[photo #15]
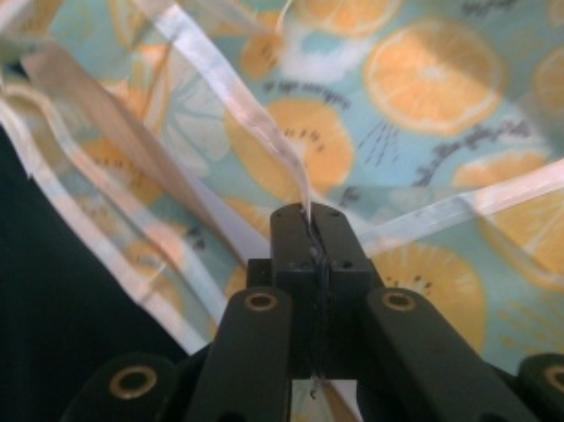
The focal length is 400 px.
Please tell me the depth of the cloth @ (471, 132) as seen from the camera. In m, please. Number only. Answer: 0.15
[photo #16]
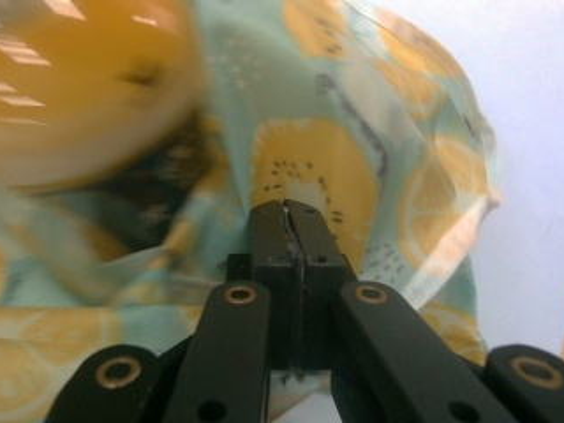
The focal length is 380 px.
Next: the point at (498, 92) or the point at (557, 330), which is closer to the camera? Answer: point at (557, 330)
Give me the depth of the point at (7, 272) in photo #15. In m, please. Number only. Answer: 0.22
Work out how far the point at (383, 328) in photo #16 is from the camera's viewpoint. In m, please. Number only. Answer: 0.06
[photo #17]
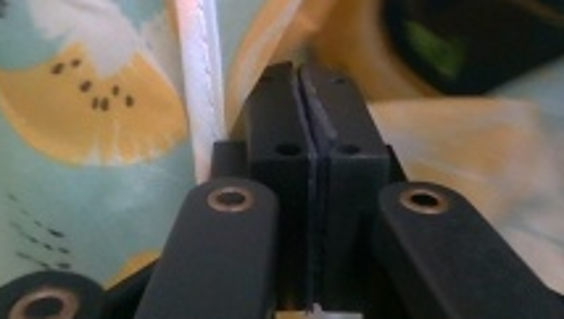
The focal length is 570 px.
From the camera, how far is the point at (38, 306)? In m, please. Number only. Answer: 0.06
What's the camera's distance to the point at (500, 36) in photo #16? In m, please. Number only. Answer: 0.25
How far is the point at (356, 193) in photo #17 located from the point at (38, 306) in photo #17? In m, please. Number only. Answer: 0.05
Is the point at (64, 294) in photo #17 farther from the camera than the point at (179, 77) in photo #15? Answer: Nope.
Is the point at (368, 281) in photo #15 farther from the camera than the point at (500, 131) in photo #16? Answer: Nope.
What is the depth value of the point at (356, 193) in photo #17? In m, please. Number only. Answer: 0.08
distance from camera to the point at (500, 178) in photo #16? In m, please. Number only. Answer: 0.20
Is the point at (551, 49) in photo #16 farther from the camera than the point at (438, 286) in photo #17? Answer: Yep.
